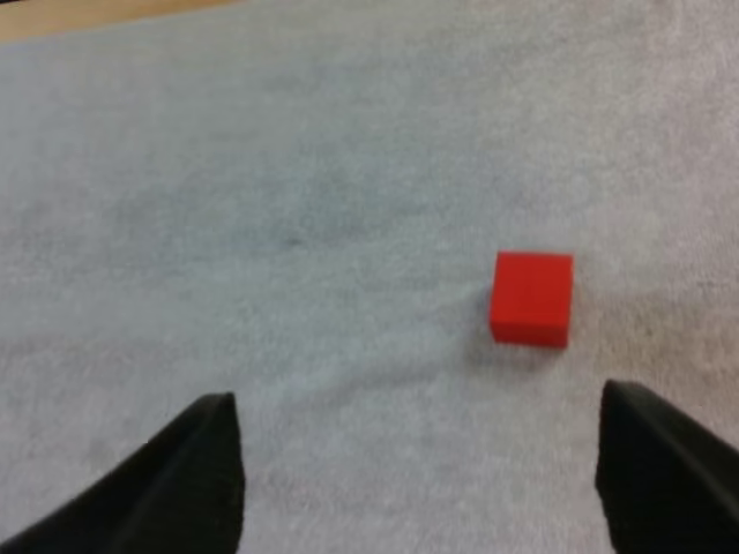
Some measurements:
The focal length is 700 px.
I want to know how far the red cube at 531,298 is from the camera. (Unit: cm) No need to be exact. roughly 36 cm
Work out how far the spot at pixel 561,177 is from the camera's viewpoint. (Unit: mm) roughly 421 mm
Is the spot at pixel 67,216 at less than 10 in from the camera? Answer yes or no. no
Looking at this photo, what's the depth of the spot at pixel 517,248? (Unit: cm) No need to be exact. roughly 41 cm
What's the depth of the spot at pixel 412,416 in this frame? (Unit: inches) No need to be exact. roughly 15 in
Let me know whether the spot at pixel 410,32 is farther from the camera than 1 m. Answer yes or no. no
